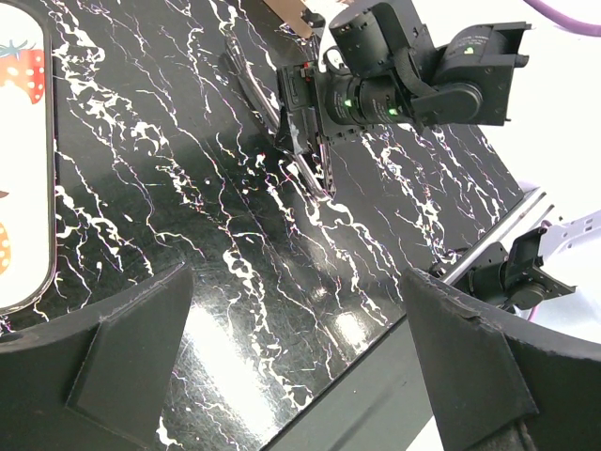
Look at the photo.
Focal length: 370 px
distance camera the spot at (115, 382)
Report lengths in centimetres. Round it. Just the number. 9
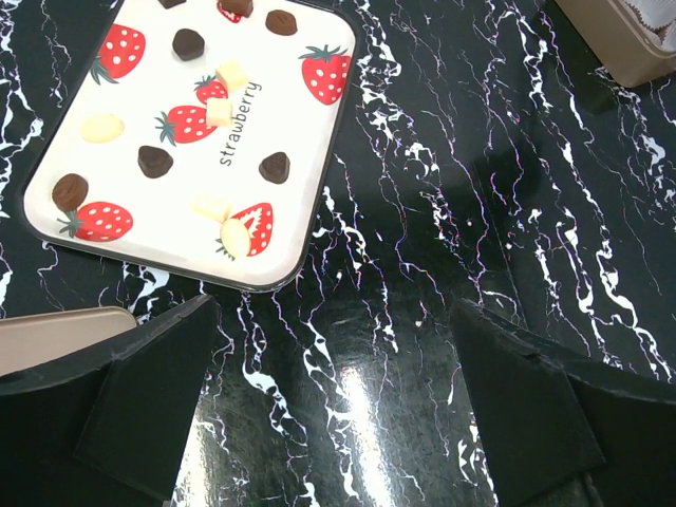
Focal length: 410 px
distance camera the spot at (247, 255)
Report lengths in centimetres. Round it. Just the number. 39
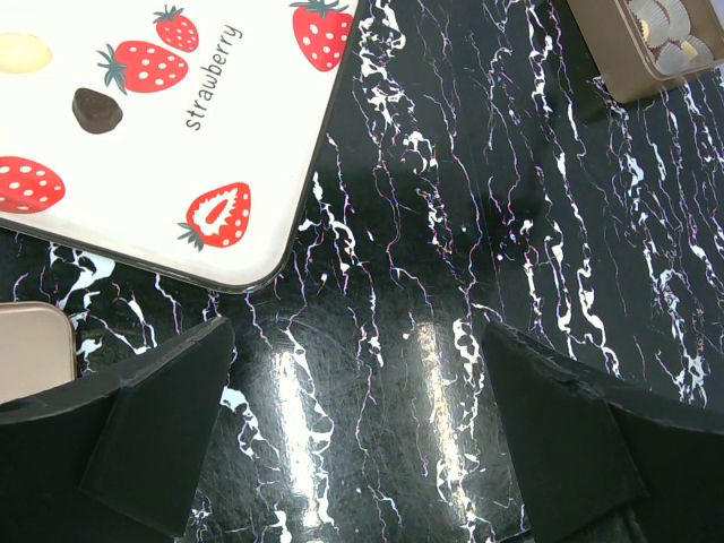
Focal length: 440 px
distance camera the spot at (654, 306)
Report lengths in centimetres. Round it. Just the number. 52
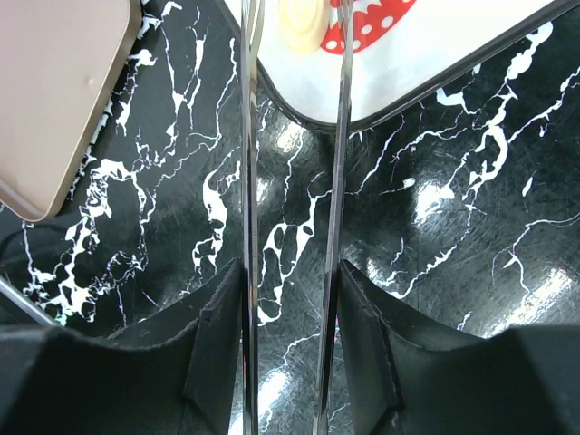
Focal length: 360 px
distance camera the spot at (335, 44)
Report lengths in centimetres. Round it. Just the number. 19
